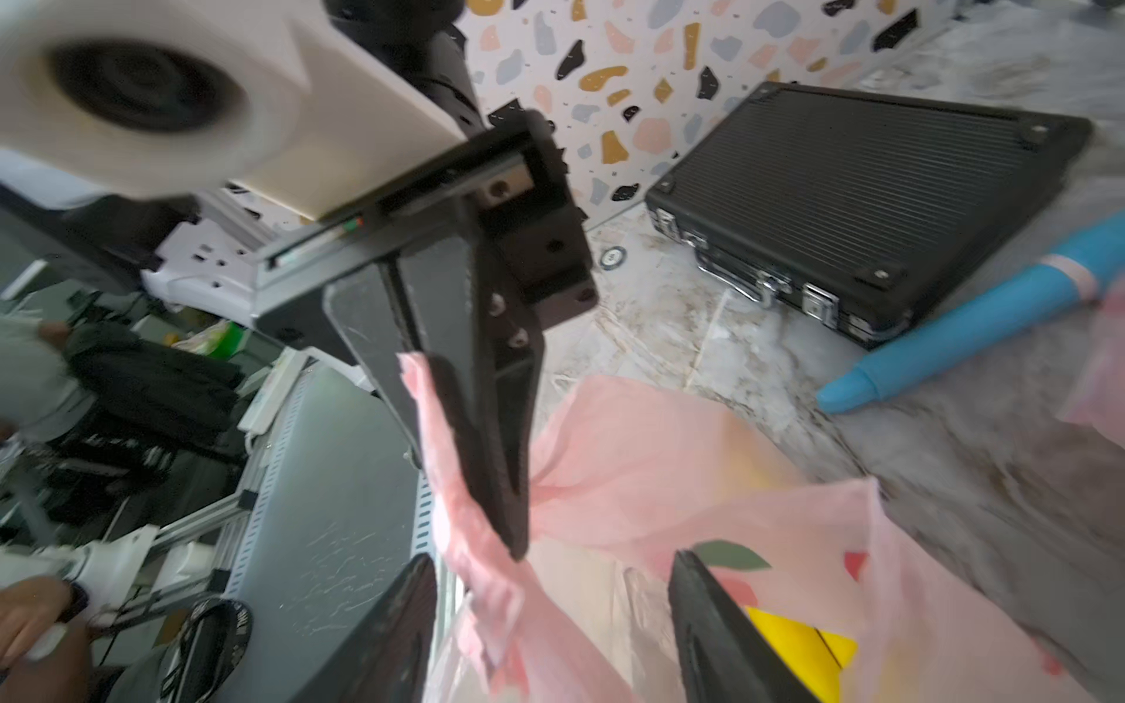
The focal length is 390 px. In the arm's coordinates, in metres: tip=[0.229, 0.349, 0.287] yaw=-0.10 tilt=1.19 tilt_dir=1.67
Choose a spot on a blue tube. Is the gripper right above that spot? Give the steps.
Blue tube: at (970, 320)
Where the gripper would land: (722, 650)
Offset right in the image ≈ 0.222 m
Offset up in the image ≈ 0.174 m
Image right, in the arm's axes = (cos(yaw), sin(yaw)) = (cos(-0.10), sin(-0.10)) = (0.995, -0.100)
Image up, in the arm's axes = (-sin(yaw), cos(yaw)) = (0.100, 0.995)
Move = offset right * image right + offset up * image up = 0.222 * (0.995, -0.100) + 0.174 * (0.100, 0.995) = (0.238, 0.151) m
Target = tip + move = (0.229, 0.349) + (0.238, 0.151) = (0.467, 0.500) m
Length of the move = sqrt(0.238^2 + 0.151^2) = 0.282 m
Lined up (within 0.02 m)? 0.282 >= 0.02, so no
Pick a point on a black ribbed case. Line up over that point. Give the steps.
Black ribbed case: at (849, 196)
Where the gripper would land: (722, 650)
Offset right in the image ≈ 0.194 m
Offset up in the image ≈ 0.300 m
Image right, in the arm's axes = (cos(yaw), sin(yaw)) = (cos(-0.10), sin(-0.10)) = (0.995, -0.100)
Image up, in the arm's axes = (-sin(yaw), cos(yaw)) = (0.100, 0.995)
Move = offset right * image right + offset up * image up = 0.194 * (0.995, -0.100) + 0.300 * (0.100, 0.995) = (0.223, 0.279) m
Target = tip + move = (0.229, 0.349) + (0.223, 0.279) = (0.452, 0.628) m
Length of the move = sqrt(0.223^2 + 0.279^2) = 0.357 m
Lined up before moving (within 0.02 m)? 0.357 >= 0.02, so no
